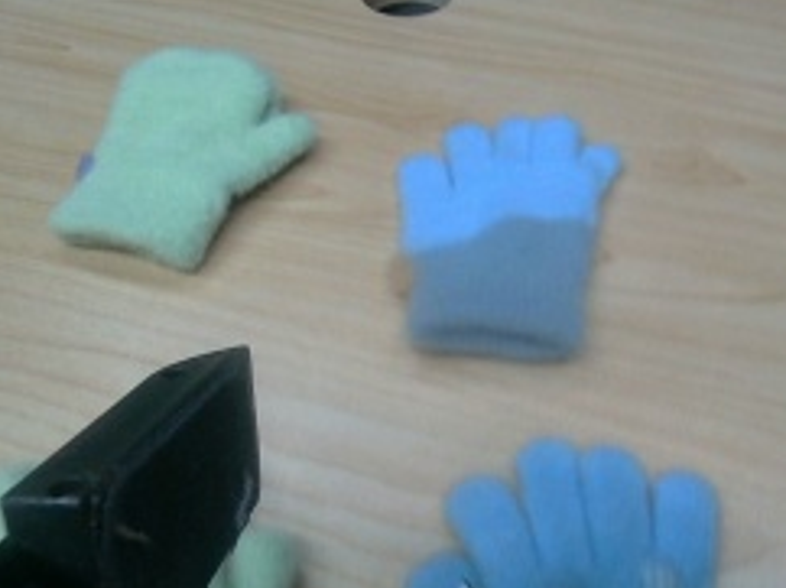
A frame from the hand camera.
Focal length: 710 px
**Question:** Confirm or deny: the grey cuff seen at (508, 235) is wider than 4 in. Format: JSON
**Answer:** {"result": false}

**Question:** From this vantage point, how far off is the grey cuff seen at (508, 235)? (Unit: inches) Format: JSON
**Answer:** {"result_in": 10.0}

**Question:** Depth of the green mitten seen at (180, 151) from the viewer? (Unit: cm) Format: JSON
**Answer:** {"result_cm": 27.0}

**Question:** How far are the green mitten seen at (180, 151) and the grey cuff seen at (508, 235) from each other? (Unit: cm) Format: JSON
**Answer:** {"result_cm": 13.1}

